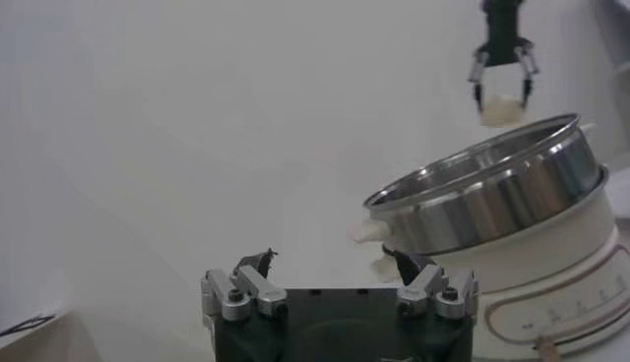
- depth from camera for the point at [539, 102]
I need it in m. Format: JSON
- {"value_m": 0.870}
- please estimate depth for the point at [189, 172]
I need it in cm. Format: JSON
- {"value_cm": 68.7}
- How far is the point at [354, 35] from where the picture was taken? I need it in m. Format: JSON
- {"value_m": 0.768}
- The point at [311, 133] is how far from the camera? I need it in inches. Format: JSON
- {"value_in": 29.1}
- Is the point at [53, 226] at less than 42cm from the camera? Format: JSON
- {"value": false}
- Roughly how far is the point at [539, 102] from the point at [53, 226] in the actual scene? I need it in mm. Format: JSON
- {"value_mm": 1192}
